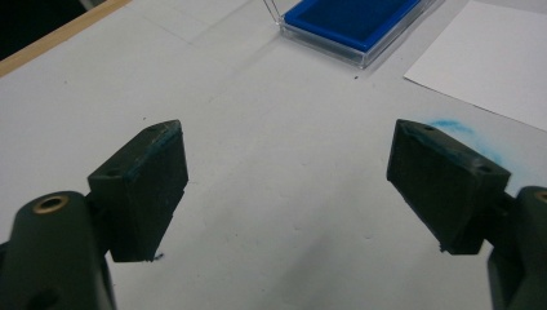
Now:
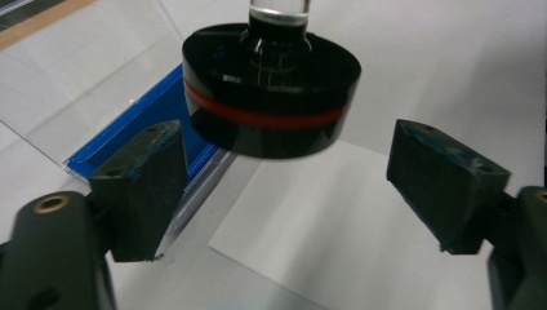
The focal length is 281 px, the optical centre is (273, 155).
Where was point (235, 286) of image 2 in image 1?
[432, 103]
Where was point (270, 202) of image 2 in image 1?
[458, 53]
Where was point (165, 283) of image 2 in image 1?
[370, 98]
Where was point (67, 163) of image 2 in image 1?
[283, 17]
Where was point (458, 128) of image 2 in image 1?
out of view
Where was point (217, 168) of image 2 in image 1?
[404, 30]
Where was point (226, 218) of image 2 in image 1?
[417, 62]
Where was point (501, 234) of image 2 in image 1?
on the gripper
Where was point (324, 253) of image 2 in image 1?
[518, 88]
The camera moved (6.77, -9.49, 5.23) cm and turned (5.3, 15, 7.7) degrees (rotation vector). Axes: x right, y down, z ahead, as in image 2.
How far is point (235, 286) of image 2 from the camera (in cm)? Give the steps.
Same point in image 1: (432, 103)
Lens distortion: small
With the camera's turn undone = (432, 103) rotated by (-5.3, -15, -7.7) degrees = (339, 119)
Shift in y = 119 - 286 = -167 px
Pixels from centre = 119 - 155 = -36 px
Depth = (focal length * move down - pixels from centre * move ahead) / shift = (281 * (-9.49) - (-36) * 5.23) / (-167) = (-2666.69 - (-188.28)) / (-167) = -2478.41 / (-167) = 14.8 cm
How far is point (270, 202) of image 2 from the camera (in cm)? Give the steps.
Same point in image 1: (458, 53)
Lens distortion: small
With the camera's turn undone = (458, 53) rotated by (-5.3, -15, -7.7) degrees = (352, 75)
Shift in y = 75 - 202 = -127 px
Pixels from centre = 75 - 155 = -80 px
Depth = (focal length * move down - pixels from centre * move ahead) / shift = (281 * (-9.49) - (-80) * 5.23) / (-127) = (-2666.69 - (-418.4)) / (-127) = -2248.29 / (-127) = 17.7 cm
